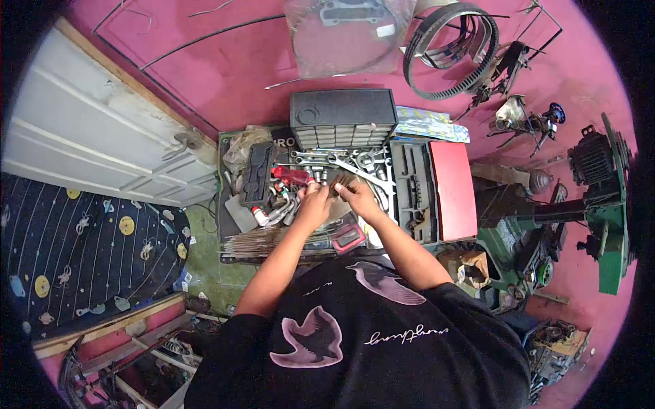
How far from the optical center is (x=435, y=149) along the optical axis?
688 mm

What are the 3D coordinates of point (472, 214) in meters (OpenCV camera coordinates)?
(0.583, 0.037, 0.661)

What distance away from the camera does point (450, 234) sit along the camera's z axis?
674 mm

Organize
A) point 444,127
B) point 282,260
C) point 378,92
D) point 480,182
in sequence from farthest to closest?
point 480,182, point 444,127, point 378,92, point 282,260

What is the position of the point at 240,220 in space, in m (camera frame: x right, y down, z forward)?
(-0.285, 0.053, 0.695)

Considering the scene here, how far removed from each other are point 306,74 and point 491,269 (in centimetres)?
151.3

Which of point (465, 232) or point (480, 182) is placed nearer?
point (465, 232)

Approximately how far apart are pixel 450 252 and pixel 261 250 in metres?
1.257

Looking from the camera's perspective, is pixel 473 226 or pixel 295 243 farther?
pixel 473 226

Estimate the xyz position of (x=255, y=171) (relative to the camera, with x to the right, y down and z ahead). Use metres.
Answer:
(-0.215, -0.111, 0.660)

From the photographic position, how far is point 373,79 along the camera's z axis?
0.549 metres

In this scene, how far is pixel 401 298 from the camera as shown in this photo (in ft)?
1.040

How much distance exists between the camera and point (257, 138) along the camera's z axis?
70.2cm

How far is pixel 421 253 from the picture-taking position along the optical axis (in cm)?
41.2

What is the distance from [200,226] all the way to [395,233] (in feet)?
5.003

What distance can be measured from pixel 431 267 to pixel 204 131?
855 millimetres

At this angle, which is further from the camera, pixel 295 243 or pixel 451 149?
pixel 451 149

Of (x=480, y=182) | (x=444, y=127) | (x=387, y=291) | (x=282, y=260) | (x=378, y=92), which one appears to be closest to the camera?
(x=387, y=291)

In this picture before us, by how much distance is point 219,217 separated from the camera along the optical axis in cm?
71.8

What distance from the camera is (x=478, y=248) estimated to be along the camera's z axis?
1.281 m

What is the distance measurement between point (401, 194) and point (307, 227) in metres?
0.374

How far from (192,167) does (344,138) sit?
77.2 centimetres

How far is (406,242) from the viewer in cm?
43.6
